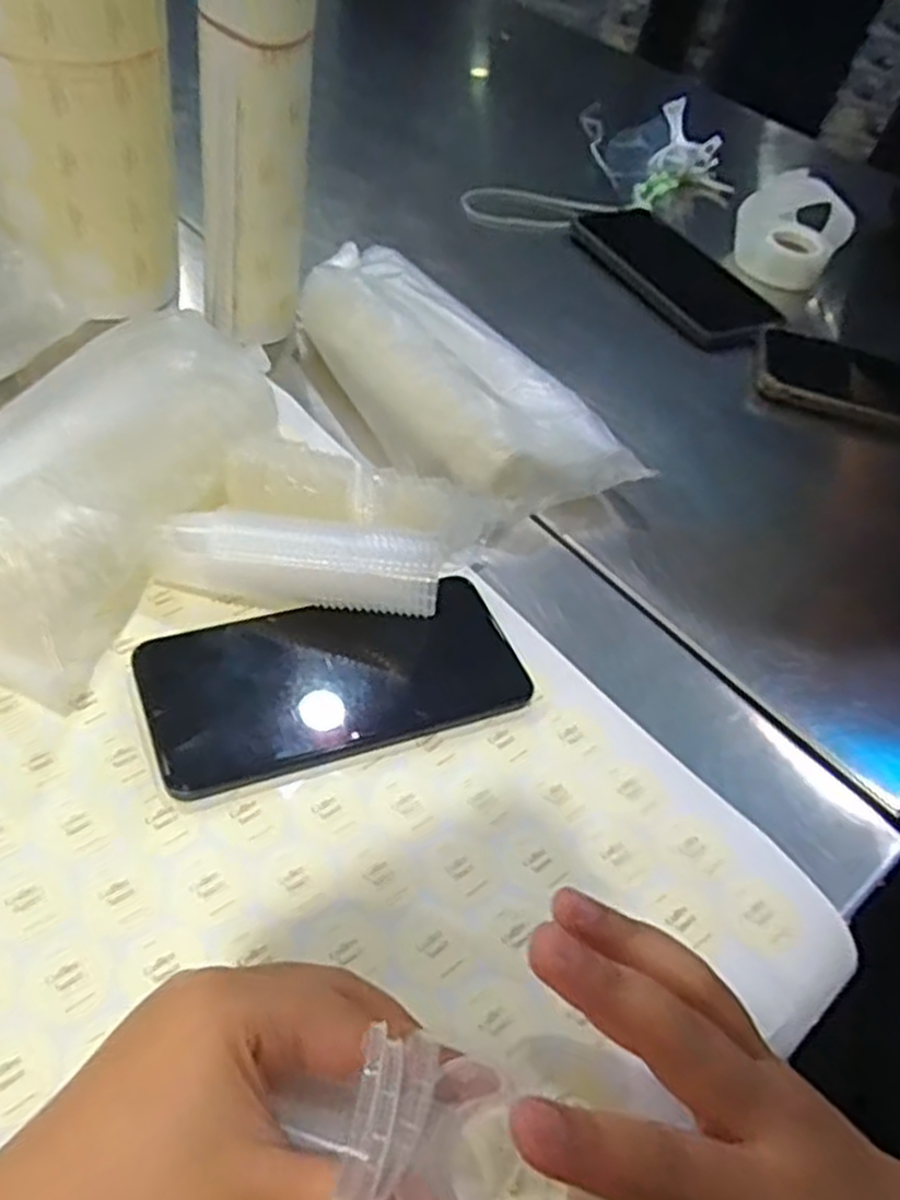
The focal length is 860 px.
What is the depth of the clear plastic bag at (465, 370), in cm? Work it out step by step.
Edge pixels: (312, 270), (597, 495)
Physical size ≈ 20.4 cm
Apparent size = sqrt((597 - 312)^2 + (495 - 270)^2) = 363 px
Distance from the camera = focal length * physical size / apparent size = 860 * 20.4 / 363 = 48.3 cm
